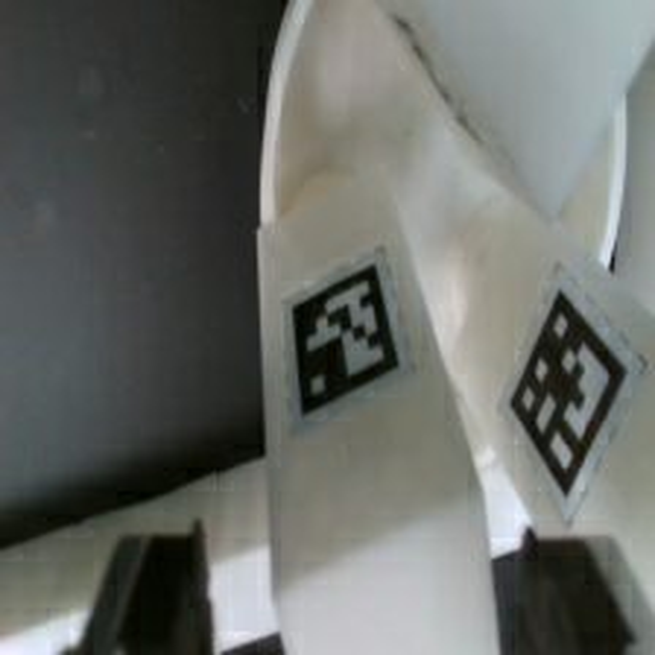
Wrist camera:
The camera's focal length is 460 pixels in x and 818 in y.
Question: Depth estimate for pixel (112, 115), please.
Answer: 0.143 meters

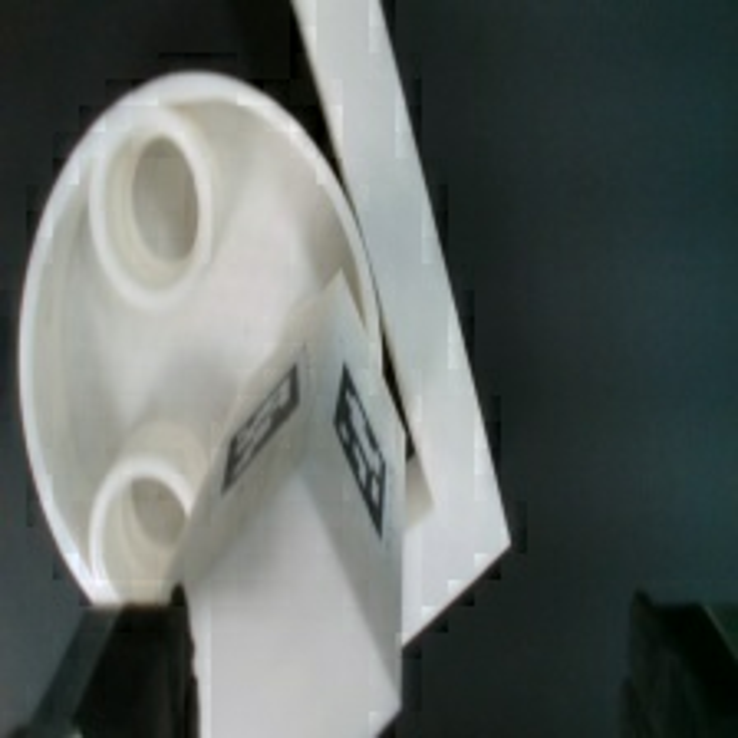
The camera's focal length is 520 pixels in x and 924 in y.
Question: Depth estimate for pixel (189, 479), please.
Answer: 0.160 meters

